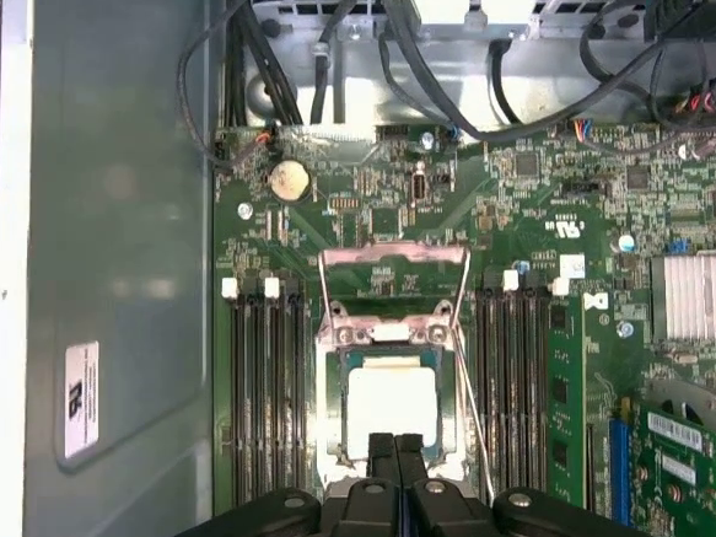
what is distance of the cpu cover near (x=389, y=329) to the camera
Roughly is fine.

24cm

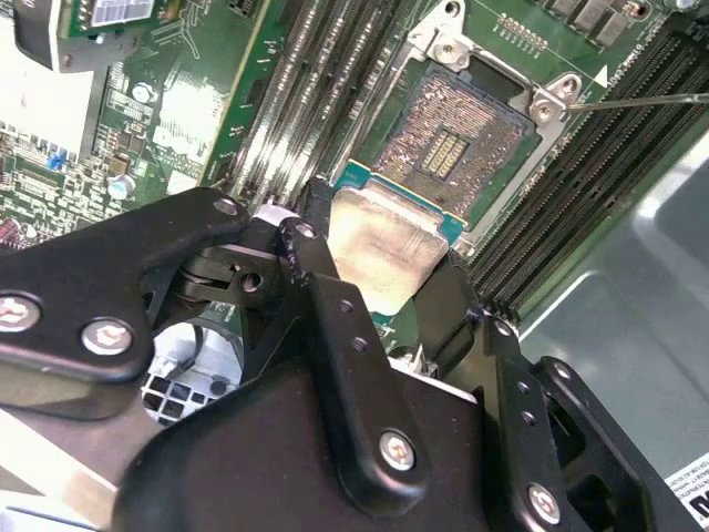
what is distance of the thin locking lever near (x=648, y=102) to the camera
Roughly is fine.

16cm

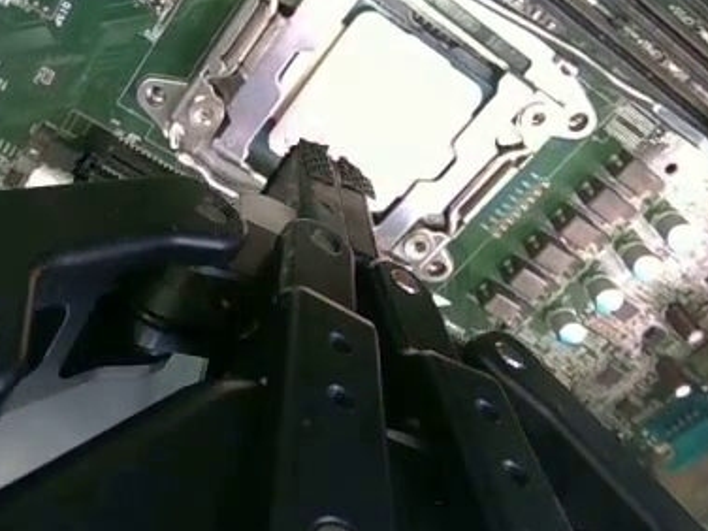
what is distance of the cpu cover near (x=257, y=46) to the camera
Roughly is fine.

17cm

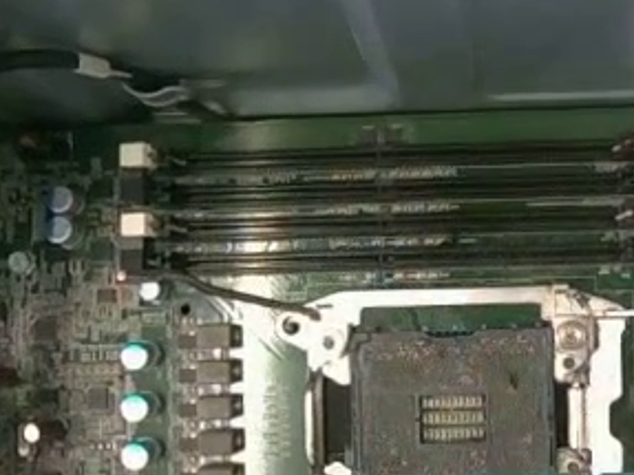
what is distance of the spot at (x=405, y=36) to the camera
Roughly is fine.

21cm

